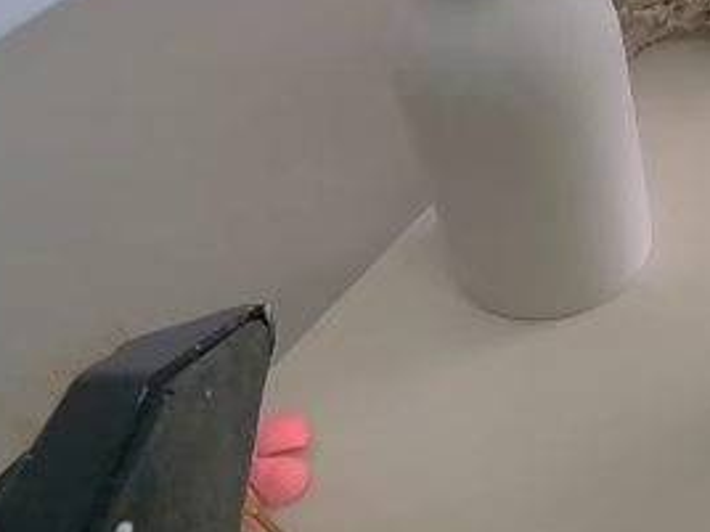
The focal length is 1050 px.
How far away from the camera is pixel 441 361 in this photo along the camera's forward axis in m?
0.380

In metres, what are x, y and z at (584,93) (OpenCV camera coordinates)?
(0.074, -0.055, 0.326)

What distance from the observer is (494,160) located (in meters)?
0.333

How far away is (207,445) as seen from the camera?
0.086m

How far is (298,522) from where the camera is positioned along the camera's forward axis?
34.4 cm

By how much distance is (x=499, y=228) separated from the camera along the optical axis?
0.351 m

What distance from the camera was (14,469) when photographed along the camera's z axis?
7.2 cm

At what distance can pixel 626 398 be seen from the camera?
0.339 metres

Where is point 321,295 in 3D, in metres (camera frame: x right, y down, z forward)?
(-0.012, 0.012, 0.432)

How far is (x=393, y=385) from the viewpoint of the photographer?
14.95 inches

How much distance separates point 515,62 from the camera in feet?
1.029

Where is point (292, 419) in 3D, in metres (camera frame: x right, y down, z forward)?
(-0.020, 0.053, 0.362)
